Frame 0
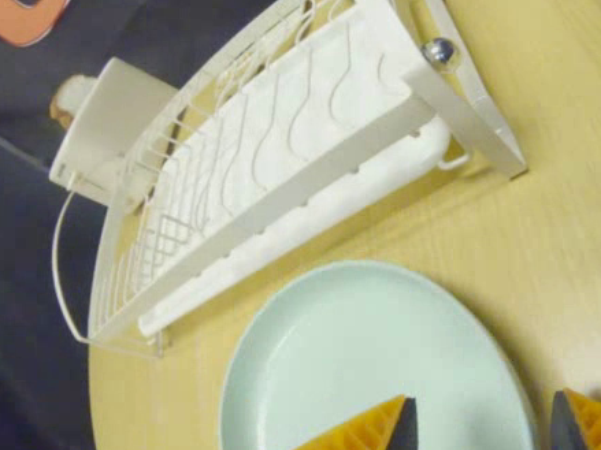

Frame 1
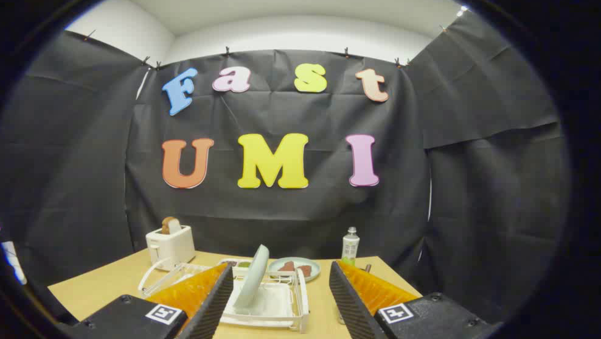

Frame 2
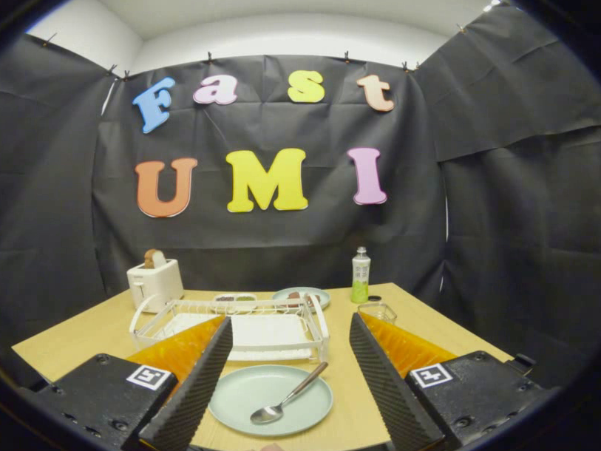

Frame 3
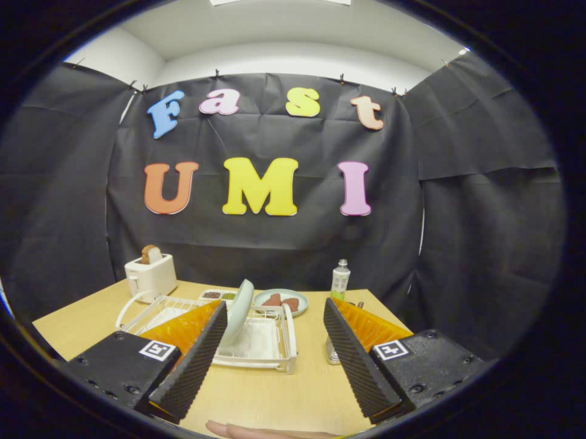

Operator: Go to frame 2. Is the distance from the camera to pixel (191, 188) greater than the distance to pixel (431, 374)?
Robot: Yes
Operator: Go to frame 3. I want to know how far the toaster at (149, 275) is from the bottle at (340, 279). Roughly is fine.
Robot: 63 centimetres
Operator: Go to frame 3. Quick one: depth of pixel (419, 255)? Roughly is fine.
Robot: 91 centimetres
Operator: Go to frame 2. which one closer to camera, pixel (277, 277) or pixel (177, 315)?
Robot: Pixel (177, 315)
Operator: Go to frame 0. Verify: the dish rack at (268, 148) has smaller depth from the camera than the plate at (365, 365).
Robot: No
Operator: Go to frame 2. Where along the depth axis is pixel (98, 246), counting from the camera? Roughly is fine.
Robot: 83 centimetres
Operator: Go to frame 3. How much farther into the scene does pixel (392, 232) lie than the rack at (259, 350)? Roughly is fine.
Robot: 57 centimetres
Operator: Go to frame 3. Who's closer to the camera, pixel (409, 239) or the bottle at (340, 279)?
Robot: The bottle at (340, 279)
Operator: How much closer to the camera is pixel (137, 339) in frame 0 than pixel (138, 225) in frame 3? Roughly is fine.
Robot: 26 centimetres
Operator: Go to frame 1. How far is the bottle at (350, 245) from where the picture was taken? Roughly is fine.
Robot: 63 centimetres
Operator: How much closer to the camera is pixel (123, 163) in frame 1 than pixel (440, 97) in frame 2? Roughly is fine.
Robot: 13 centimetres
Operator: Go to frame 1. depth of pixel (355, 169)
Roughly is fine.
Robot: 96 centimetres
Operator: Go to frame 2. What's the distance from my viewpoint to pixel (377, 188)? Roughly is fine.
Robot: 104 centimetres
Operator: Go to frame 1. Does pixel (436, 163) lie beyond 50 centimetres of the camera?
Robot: Yes
